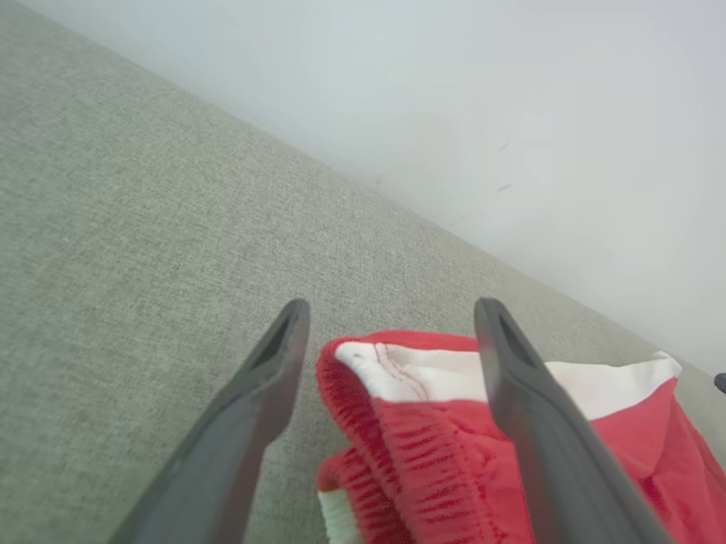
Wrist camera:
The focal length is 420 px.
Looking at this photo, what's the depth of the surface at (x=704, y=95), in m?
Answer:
~0.386 m
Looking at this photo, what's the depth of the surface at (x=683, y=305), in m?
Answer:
~0.560 m
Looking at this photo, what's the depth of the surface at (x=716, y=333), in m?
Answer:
~0.593 m
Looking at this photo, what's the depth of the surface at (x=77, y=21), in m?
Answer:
~0.378 m
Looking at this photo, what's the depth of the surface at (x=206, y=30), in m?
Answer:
~0.381 m
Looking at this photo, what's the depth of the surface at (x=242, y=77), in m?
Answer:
~0.405 m
